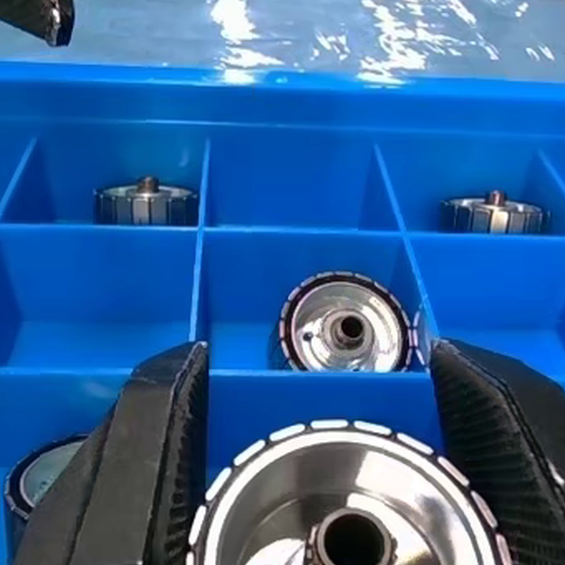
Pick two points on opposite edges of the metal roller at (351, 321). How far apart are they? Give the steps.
True size ≈ 3.2 cm
Endpoints: (279, 321), (408, 321)
Size in pixels = 408 - 279 = 129 px
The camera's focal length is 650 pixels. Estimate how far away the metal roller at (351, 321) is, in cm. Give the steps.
Distance from the camera = focal length · true size / size in pixels = 650 · 3.2 / 129 = 16.1 cm
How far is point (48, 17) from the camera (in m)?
0.09
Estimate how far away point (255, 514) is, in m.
0.08
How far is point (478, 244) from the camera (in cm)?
17.6
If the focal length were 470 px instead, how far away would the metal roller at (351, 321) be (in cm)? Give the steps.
Distance from the camera = focal length · true size / size in pixels = 470 · 3.2 / 129 = 11.7 cm
